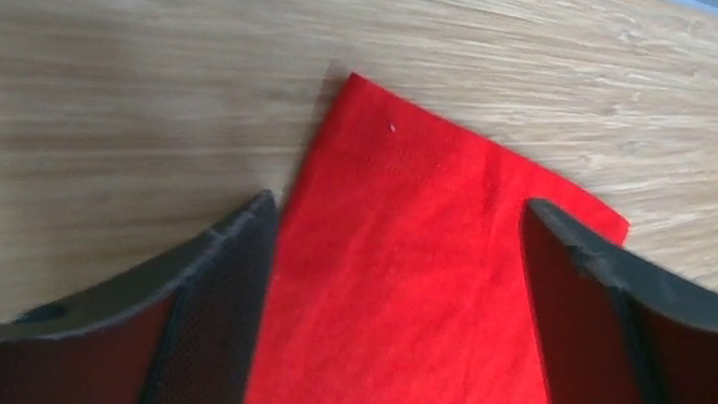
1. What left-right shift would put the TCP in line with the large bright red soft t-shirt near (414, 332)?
Maybe 0.003 m to the right.
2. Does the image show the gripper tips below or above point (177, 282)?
The gripper tips appear above point (177, 282) in the image.
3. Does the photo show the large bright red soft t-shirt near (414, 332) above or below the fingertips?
In the photo, the large bright red soft t-shirt near (414, 332) is below the fingertips.
